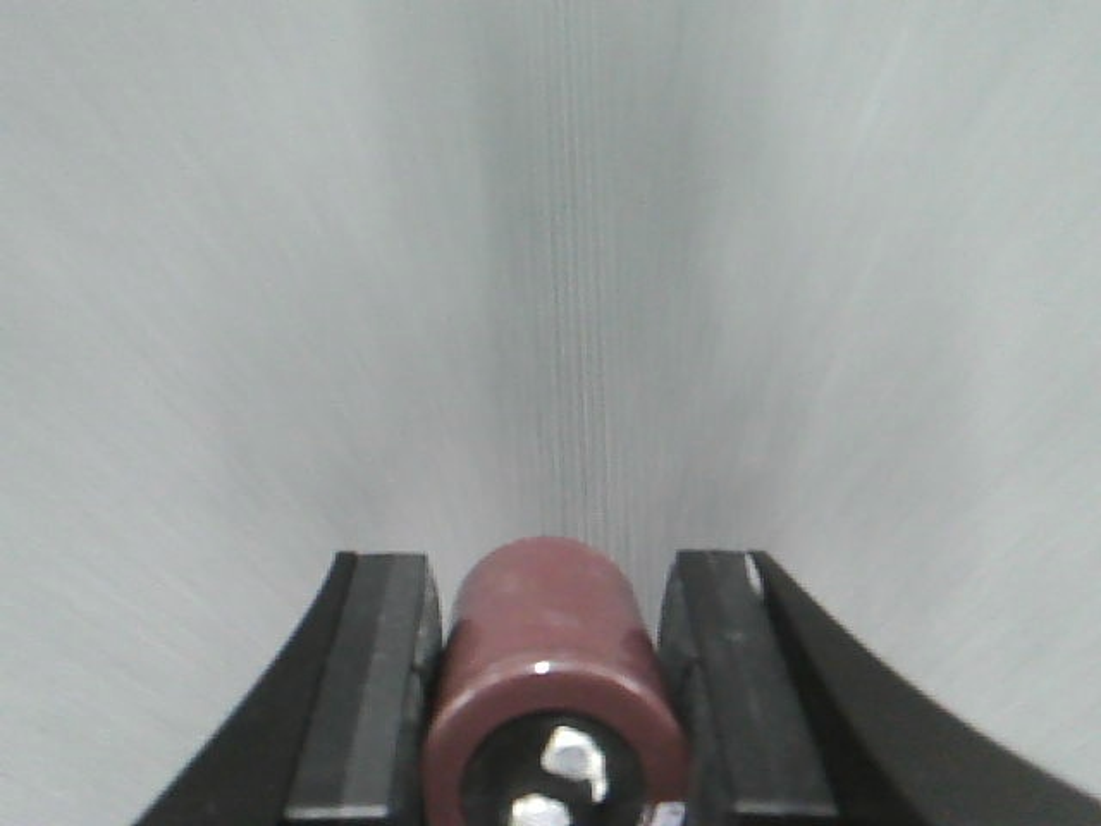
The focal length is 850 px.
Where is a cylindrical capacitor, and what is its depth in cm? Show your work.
Pixel: (556, 732)
Edge pixels: (441, 682), (661, 682)
Span in the image = 661 - 441 = 220 px
Real span ≈ 2.3 cm
Distance from the camera = focal length * real span / span in the image = 850 * 2.3 / 220 = 8.9 cm
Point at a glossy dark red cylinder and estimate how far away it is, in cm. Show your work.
Pixel: (547, 635)
Edge pixels: (440, 689), (657, 664)
Span in the image = sqrt((657 - 440)^2 + (689 - 664)^2) = 218 px
Real span ≈ 2.4 cm
Distance from the camera = focal length * real span / span in the image = 850 * 2.4 / 218 = 9.4 cm
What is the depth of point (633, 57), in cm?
22.6
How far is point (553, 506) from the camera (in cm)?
21.6
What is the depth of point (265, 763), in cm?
7.2
